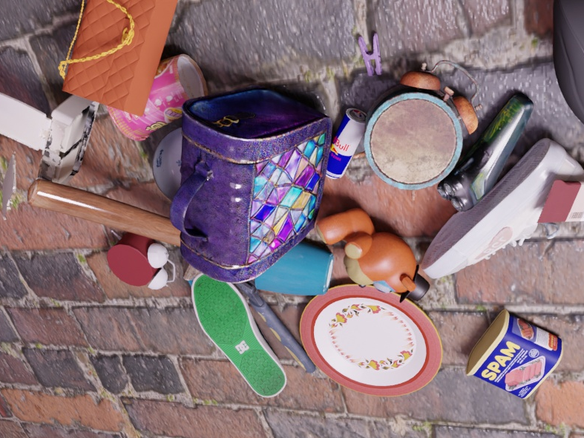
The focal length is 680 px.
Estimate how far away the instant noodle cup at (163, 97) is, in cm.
90.4
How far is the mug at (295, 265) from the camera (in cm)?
101.8
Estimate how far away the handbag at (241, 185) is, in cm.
84.8
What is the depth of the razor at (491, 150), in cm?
81.0
